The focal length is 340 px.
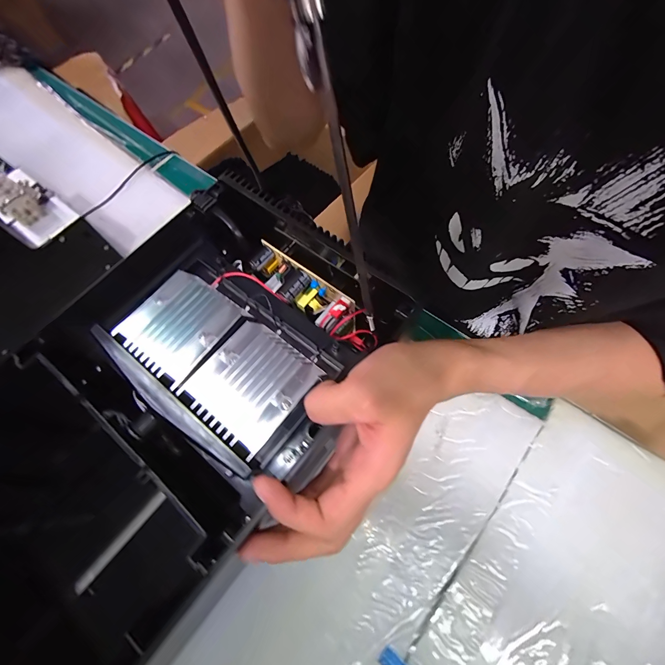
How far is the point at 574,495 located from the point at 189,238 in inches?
15.30

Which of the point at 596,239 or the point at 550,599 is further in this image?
the point at 550,599

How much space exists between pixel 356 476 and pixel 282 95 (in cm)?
26.1

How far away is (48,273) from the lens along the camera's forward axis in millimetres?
356

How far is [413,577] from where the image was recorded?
0.267m

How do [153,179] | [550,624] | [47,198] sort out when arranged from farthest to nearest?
[153,179], [47,198], [550,624]

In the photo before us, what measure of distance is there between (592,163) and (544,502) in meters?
0.254

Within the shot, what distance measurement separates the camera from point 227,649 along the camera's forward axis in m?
0.251

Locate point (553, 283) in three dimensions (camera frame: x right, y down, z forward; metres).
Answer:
(0.168, -0.037, 0.257)

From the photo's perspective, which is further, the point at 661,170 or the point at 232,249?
the point at 232,249

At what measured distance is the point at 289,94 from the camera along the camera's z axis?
0.247 metres

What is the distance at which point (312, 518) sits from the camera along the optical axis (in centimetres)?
16.7

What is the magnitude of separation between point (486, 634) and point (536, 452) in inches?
5.63

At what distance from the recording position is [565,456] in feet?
0.976

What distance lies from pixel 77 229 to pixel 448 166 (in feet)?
1.205

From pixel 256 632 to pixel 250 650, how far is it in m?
0.011

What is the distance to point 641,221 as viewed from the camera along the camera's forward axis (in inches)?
7.56

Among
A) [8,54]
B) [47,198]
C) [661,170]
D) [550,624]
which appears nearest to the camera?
[661,170]

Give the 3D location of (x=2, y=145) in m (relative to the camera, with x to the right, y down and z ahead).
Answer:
(-0.478, -0.271, 0.490)

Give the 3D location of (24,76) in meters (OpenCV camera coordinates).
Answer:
(-0.524, -0.435, 0.576)

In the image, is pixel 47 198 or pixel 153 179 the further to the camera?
pixel 153 179

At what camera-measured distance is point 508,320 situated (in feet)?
1.084

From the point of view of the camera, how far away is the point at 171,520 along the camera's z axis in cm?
28.3
